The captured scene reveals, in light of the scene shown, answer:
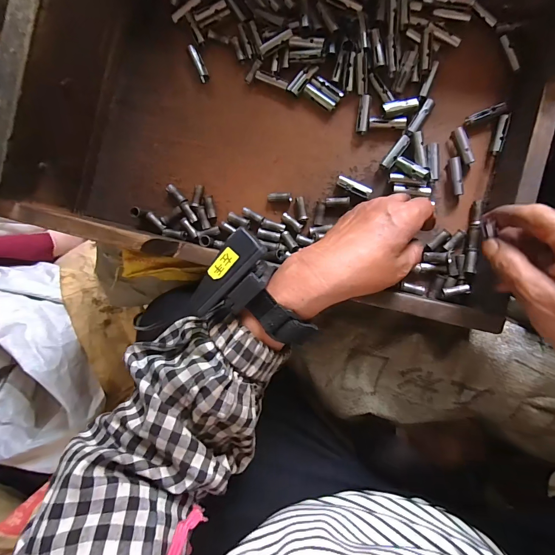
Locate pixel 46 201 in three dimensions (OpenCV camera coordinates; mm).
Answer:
(-224, -76, 340)

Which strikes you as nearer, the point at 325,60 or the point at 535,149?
the point at 535,149

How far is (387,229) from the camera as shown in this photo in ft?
0.817

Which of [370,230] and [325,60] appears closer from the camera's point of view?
[370,230]

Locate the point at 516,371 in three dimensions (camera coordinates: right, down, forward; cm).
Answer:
(22.9, 8.9, 30.5)

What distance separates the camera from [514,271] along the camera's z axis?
22.2cm

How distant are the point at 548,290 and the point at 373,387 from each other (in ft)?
0.636

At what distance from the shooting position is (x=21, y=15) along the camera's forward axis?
0.277 m

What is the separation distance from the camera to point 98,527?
0.214 meters

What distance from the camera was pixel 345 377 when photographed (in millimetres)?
347

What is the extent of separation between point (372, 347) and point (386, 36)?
311mm

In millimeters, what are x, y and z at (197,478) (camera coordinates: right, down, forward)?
(-55, 141, 244)

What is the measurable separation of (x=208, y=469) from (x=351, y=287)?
0.168 metres

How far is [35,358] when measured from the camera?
51.9 cm

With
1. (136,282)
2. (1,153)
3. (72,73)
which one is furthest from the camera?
(136,282)

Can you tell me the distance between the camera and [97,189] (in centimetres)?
39.4

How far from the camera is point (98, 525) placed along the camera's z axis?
0.214 m

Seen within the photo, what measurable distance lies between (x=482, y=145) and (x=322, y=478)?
39.8 cm

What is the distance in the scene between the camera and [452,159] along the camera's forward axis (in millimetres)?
318

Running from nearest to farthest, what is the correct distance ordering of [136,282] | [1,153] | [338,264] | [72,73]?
[338,264]
[1,153]
[72,73]
[136,282]

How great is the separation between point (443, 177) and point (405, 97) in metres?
0.091

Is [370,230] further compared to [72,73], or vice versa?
[72,73]

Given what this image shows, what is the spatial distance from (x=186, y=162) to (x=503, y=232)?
1.063 ft
